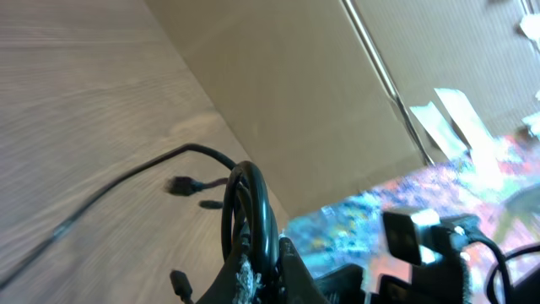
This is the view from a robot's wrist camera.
(1) From where this photo was taken, how far away is pixel (x=378, y=289)?
Solution: 26.6 centimeters
(2) What's the range from the camera to pixel (x=157, y=129)?
Solution: 54.9 centimeters
(3) How far away does pixel (x=359, y=35) sit from the point where this was shot?
Solution: 65.9 centimeters
(4) Between pixel (x=469, y=286) and pixel (x=302, y=89), which is nearer the lens?
Solution: pixel (x=469, y=286)
(5) How far off is pixel (x=515, y=140) from pixel (x=302, y=89)?
Solution: 55.7 centimeters
(6) What's the depth to pixel (x=515, y=140)?
Solution: 68.8 centimeters
